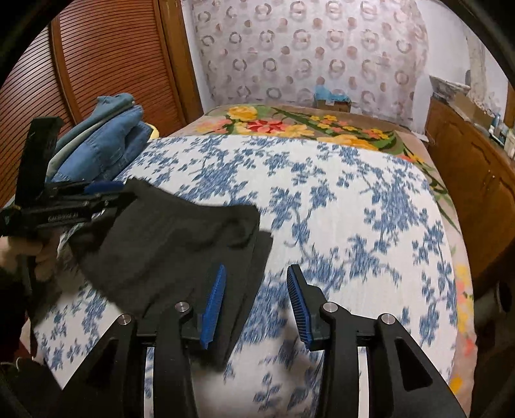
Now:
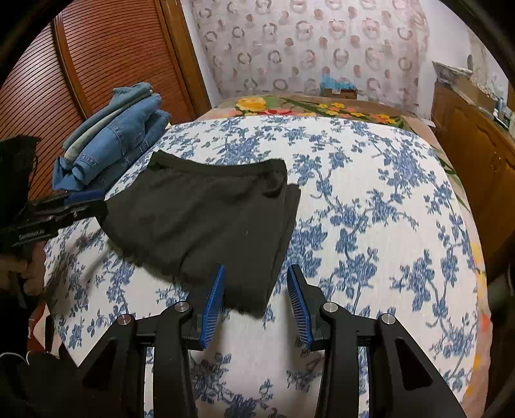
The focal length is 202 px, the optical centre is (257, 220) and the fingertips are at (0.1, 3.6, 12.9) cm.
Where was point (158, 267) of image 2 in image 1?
[125, 310]
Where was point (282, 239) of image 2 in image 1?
[247, 295]
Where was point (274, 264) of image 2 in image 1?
[235, 323]
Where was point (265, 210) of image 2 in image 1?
[230, 262]
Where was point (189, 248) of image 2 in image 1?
[153, 298]
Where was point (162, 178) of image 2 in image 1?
[132, 211]
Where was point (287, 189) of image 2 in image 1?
[258, 237]
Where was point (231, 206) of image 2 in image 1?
[197, 253]
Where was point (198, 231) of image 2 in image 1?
[162, 278]
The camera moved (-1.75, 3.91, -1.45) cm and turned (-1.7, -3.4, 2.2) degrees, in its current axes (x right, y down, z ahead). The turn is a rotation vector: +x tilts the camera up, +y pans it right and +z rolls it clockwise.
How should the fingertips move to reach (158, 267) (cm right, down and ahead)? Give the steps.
Match in image 1: (125, 310)
Lens distortion: too large to triangulate
Estimated depth ≈ 16.5 cm
Right of the camera ≈ -9.1 cm
Down from the camera ≈ 4.3 cm
From the fingertips = (right, down, depth) - fingertips = (-9.1, 4.3, 16.5) - (0.1, 3.6, 12.9) = (-9.2, 0.7, 3.6) cm
Between the fingers? no
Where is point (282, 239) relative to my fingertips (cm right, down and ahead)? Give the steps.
Match in image 1: (247, 295)
Lens distortion: too large to triangulate
Estimated depth ≈ 16.5 cm
Right of the camera = (x - centre x) · depth / focal length = (282 - 257) · 16.5 / 202 = 2.0 cm
Down from the camera = (y - centre y) · depth / focal length = (239 - 220) · 16.5 / 202 = 1.6 cm
From the fingertips = (right, down, depth) - fingertips = (2.0, 1.6, 16.5) - (0.1, 3.6, 12.9) = (1.9, -2.0, 3.6) cm
Between the fingers? no
